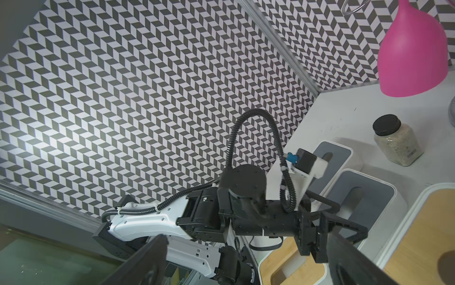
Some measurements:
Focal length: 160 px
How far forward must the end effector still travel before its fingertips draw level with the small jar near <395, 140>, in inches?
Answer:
about 8.9 in
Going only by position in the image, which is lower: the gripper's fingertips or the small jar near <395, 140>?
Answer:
the gripper's fingertips
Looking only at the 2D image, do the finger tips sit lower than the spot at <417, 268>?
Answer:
no
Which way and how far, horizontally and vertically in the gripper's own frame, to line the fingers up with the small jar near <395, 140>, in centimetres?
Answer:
30.5 cm right, 3.9 cm down
